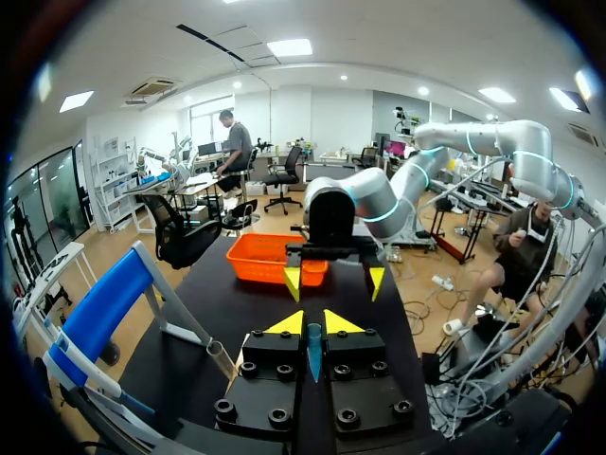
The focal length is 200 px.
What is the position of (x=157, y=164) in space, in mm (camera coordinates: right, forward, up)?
(-2633, 2486, 1238)

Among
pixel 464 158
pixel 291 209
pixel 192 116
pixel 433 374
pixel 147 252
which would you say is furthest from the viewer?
pixel 192 116

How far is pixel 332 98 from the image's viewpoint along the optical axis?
3997 mm

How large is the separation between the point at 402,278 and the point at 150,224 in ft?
12.636

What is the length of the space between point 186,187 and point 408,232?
2.645m

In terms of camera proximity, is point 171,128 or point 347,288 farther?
point 171,128

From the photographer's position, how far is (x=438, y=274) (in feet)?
5.813

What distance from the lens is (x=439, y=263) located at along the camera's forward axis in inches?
75.61

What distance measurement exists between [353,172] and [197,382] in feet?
7.384

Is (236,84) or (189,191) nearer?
(189,191)

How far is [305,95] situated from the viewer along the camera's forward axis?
3.979m

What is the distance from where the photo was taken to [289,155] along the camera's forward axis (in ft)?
9.911

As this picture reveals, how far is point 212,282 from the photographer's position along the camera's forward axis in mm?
570

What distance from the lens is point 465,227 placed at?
2.735 meters

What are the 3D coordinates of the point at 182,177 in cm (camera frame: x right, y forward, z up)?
(-181.8, 228.1, 83.1)

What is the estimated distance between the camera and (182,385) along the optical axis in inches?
10.60

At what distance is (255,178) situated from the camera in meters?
3.765

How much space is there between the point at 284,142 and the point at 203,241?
4059 mm

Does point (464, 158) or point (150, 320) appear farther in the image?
point (464, 158)

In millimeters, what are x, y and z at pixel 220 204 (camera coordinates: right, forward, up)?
(-1318, 2619, 472)

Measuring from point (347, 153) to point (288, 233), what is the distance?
2473 millimetres

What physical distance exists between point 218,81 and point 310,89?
2.182m

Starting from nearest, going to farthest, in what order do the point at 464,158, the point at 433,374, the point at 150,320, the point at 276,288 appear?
the point at 276,288 → the point at 433,374 → the point at 150,320 → the point at 464,158
